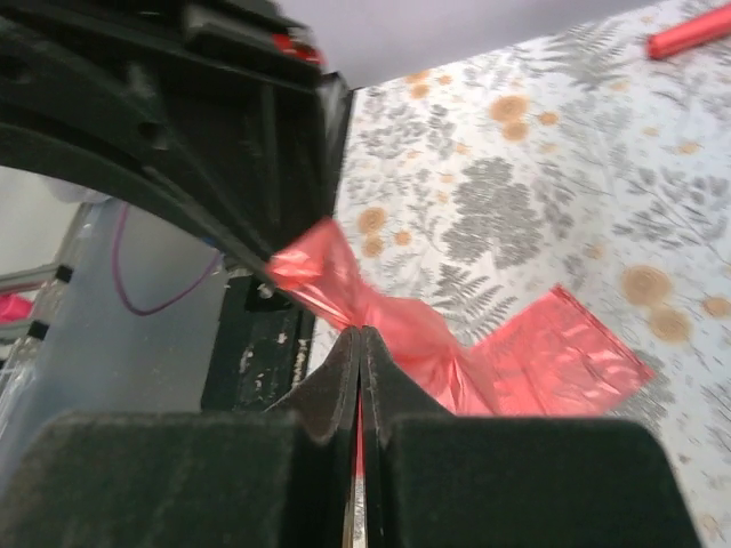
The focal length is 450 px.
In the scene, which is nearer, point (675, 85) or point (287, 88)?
point (287, 88)

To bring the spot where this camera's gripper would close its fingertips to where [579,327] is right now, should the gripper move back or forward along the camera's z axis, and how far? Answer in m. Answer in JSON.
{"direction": "forward", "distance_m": 0.254}

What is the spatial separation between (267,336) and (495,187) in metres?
0.32

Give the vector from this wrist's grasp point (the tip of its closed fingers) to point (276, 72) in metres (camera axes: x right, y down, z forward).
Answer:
(-0.029, -0.089, 0.001)

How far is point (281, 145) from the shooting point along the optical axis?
6.28 inches

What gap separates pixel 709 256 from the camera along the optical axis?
38.6 centimetres

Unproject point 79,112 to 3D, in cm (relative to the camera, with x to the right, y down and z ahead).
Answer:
(-7.6, -4.4, 11.8)

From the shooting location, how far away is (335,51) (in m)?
0.70

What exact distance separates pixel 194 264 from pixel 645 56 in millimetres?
643

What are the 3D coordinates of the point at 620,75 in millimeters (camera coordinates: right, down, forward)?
(293, -234, 510)

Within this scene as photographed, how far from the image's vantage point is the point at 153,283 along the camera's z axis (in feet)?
2.27

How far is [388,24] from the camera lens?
65.1 centimetres

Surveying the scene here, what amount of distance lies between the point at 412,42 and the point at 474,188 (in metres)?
0.30

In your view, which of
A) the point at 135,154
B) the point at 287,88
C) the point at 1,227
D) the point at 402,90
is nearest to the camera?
the point at 135,154

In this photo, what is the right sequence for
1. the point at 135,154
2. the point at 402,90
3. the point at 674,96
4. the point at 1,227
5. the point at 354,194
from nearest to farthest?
1. the point at 135,154
2. the point at 674,96
3. the point at 354,194
4. the point at 402,90
5. the point at 1,227

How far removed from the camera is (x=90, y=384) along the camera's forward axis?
64.4 centimetres

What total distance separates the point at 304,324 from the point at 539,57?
0.46 m

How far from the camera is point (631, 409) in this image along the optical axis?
0.36m

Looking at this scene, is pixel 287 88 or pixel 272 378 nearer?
pixel 287 88

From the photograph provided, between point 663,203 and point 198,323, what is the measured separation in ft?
1.84

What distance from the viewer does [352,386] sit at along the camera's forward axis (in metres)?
0.09

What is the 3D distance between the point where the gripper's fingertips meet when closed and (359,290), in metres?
0.02

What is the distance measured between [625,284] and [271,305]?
0.39 meters

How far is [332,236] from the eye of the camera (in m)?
0.16

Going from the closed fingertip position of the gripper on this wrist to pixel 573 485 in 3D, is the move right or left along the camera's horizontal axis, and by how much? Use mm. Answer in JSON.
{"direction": "right", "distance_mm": 16}

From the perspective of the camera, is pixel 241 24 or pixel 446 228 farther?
pixel 446 228

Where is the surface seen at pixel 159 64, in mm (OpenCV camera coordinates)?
(-59, -61, 126)
